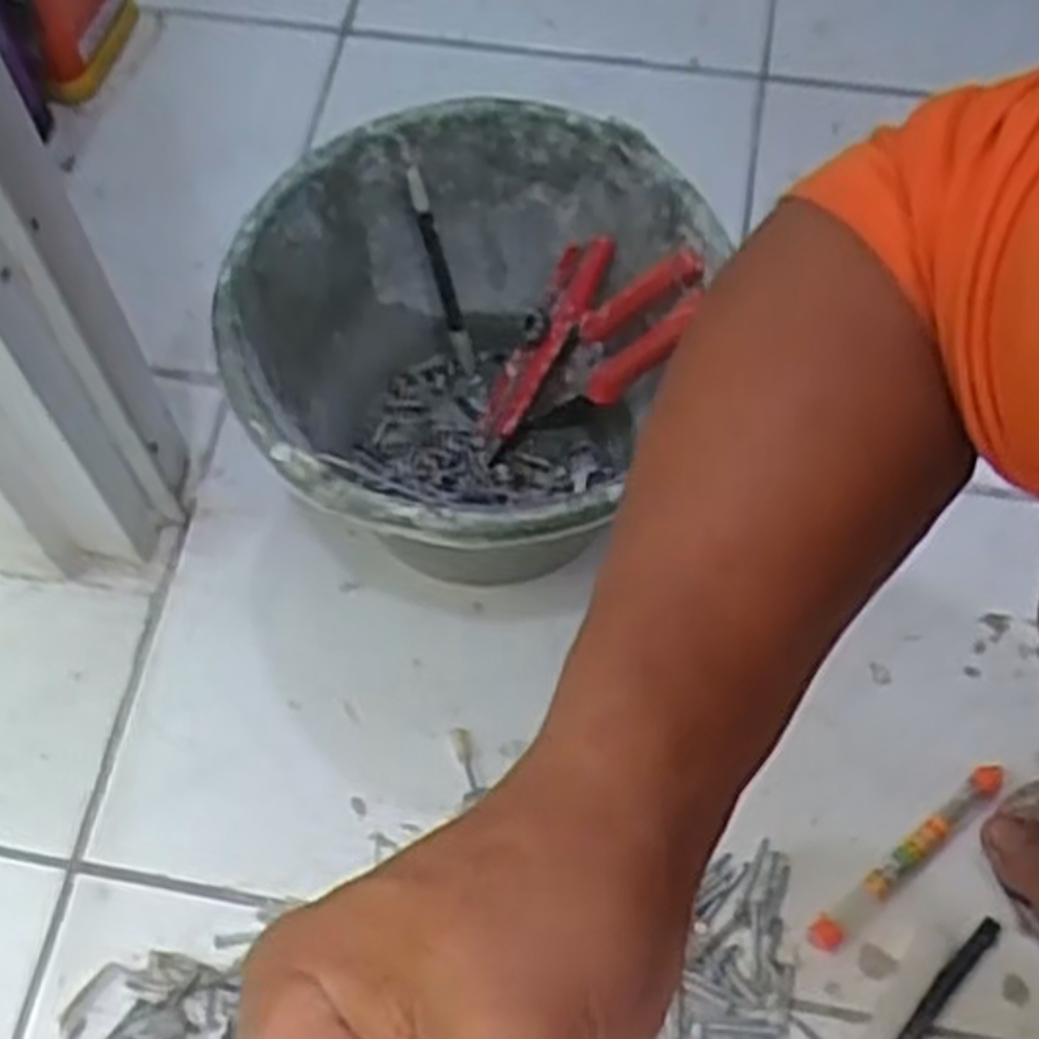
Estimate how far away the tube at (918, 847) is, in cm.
65.9
